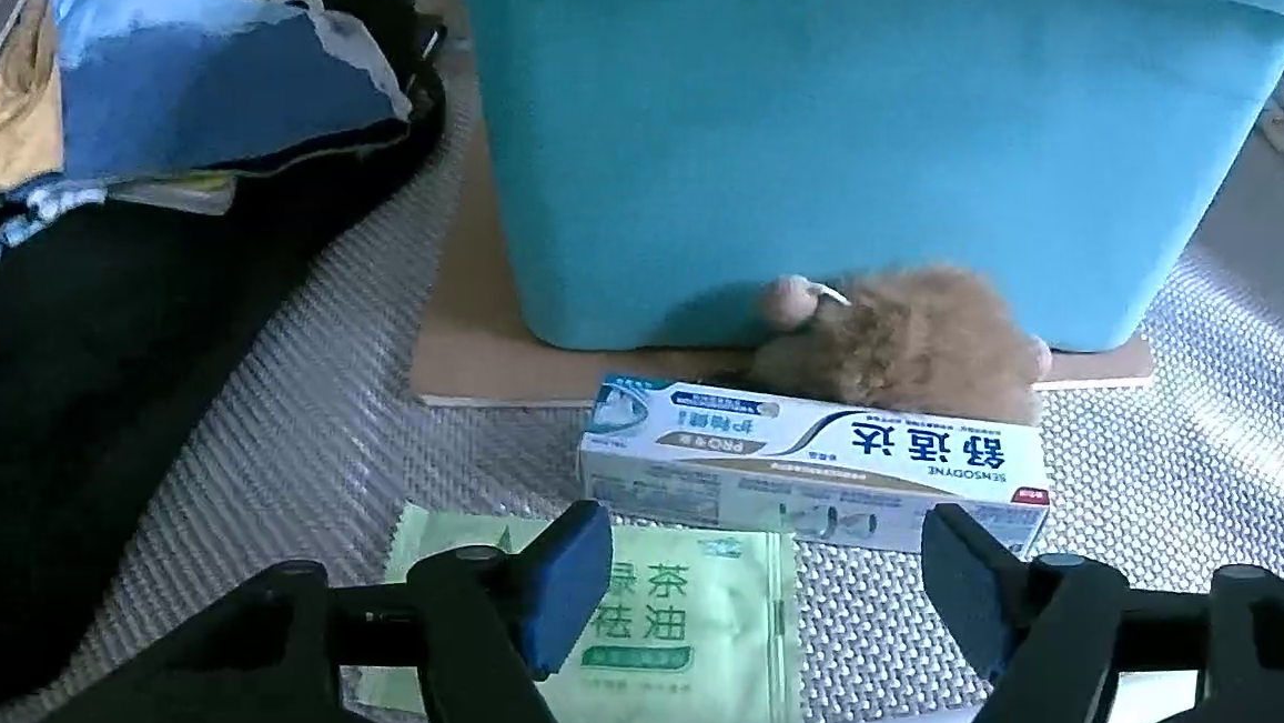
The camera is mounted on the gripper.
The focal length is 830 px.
**If you cut the photo in half but wanted to keep the brown furry toy, which half would you keep, left or right?**
right

**To centre the brown furry toy in the shot, which way should the camera pan, left or right?**
right

